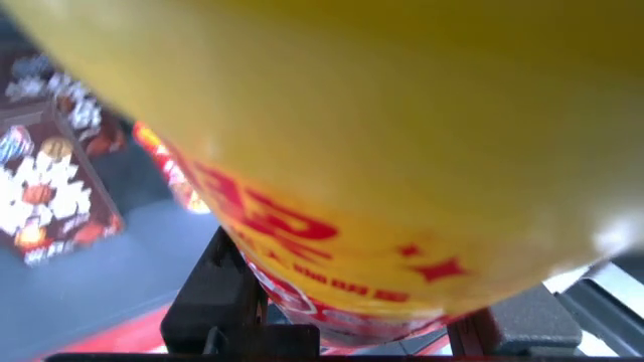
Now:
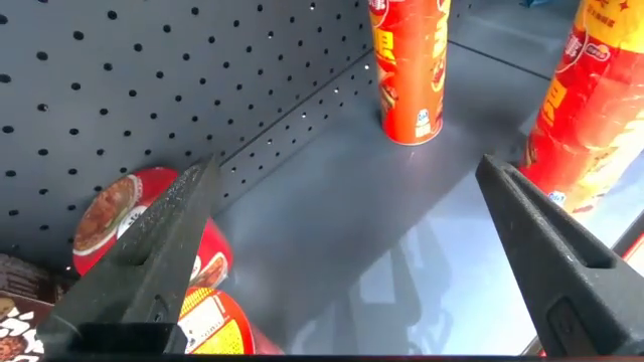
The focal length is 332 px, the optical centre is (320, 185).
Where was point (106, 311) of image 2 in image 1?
on the gripper
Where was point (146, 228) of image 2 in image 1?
on the gripper
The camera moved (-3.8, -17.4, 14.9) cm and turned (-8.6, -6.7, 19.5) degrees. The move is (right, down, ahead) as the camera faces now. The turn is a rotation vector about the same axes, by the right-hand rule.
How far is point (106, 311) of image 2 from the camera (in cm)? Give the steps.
In image 1: it moves with the camera, so can't triangulate
Depth by eye ≈ 6.5 cm
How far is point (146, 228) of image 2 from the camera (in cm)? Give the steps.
In image 1: it moves with the camera, so can't triangulate
Depth by eye ≈ 8.6 cm
